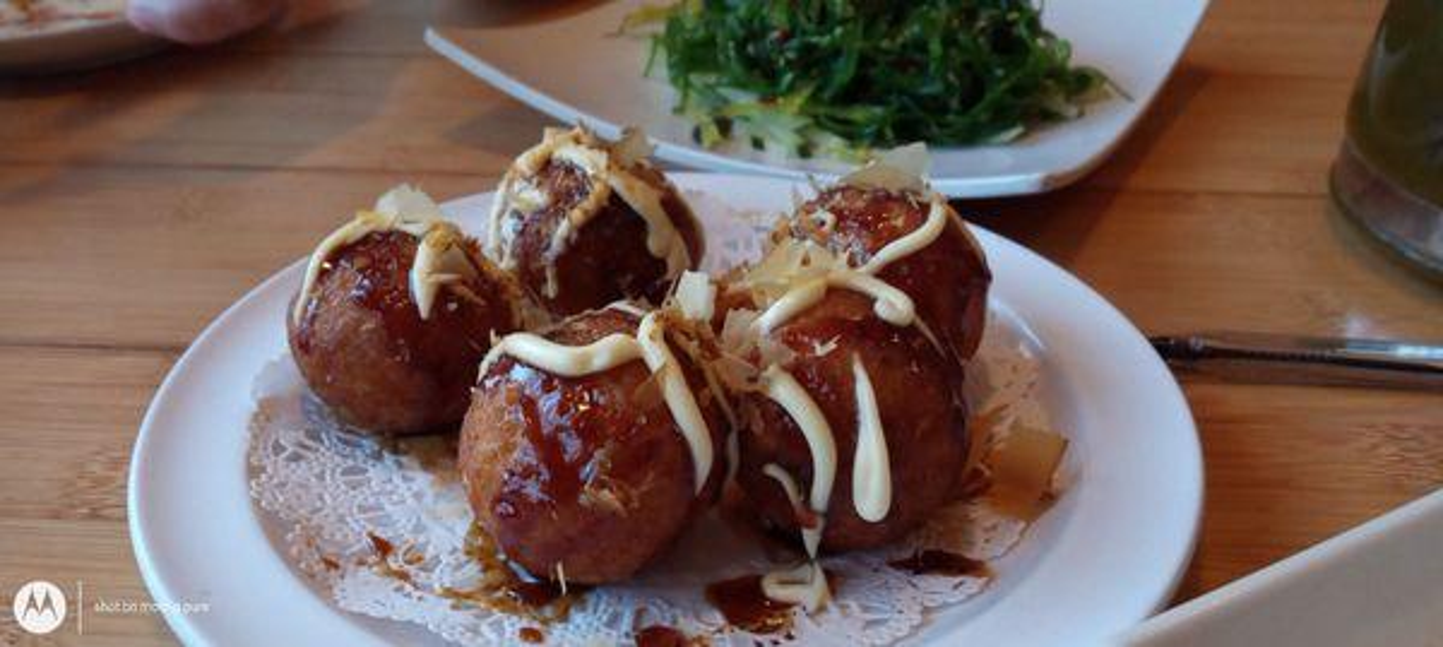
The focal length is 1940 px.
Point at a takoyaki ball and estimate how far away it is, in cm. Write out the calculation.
Location: (583, 460)
Edge pixels: (460, 463), (722, 455)
Apparent size = sqrt((722 - 460)^2 + (463 - 455)^2) = 262 px
Actual size ≈ 4.2 cm
Distance from the camera = focal length * actual size / apparent size = 1940 * 4.2 / 262 = 31.1 cm
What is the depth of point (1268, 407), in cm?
38.1
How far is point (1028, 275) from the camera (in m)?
0.396
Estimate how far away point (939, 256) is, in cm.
35.2
